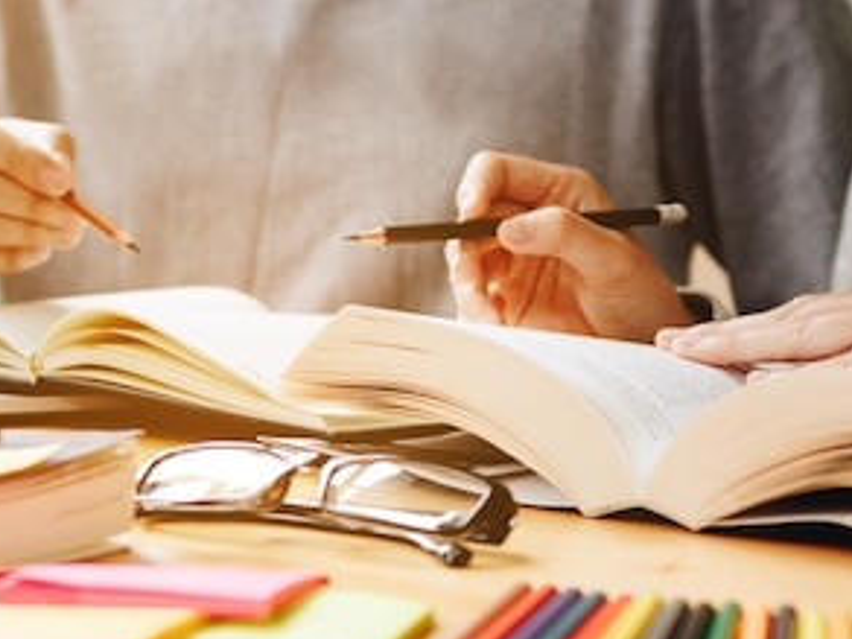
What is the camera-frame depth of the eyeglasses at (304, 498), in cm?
73.5
